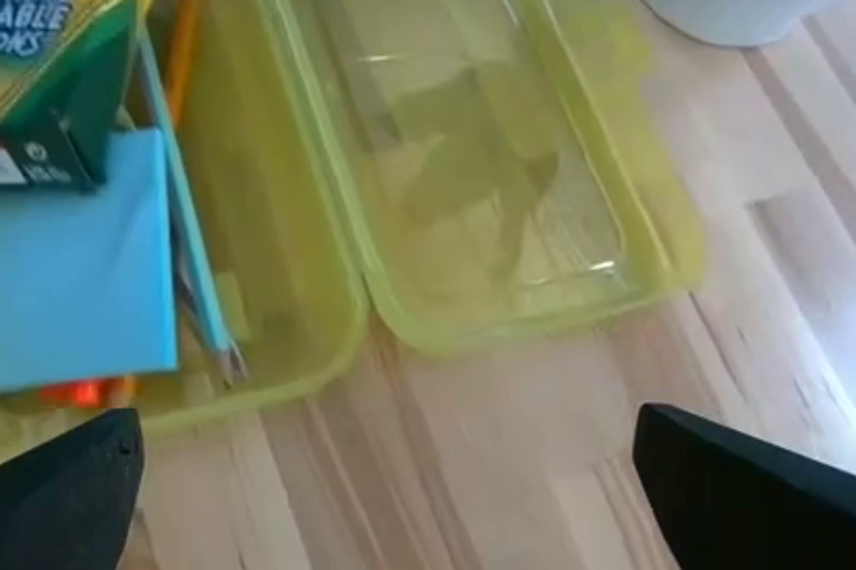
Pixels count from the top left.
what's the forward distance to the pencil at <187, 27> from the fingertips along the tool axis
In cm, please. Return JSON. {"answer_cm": 18}
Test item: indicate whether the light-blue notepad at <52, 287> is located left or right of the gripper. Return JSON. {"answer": "left"}
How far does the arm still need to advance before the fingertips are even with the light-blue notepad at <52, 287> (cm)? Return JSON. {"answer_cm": 9}
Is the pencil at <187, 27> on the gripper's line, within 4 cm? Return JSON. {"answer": false}
